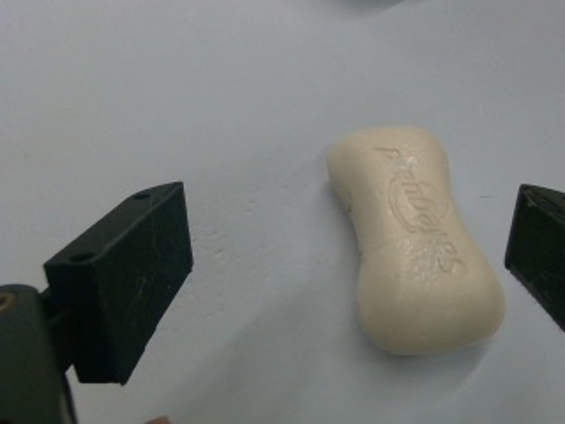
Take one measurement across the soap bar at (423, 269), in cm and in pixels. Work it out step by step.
Real span ≈ 8.6 cm
Endpoints: (393, 127), (440, 350)
Apparent span = √((440 - 393)² + (350 - 127)²) = 228 px
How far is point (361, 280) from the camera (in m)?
0.133
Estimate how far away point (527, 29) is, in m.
0.253
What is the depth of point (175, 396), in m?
0.128
